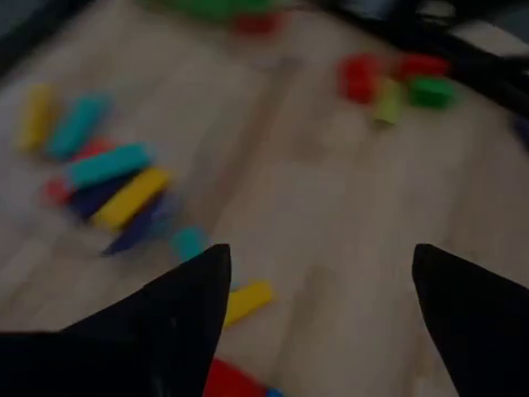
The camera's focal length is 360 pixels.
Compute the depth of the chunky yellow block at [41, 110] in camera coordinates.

34.2cm.

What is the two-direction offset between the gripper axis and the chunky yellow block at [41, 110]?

25.6cm left, 2.1cm up.

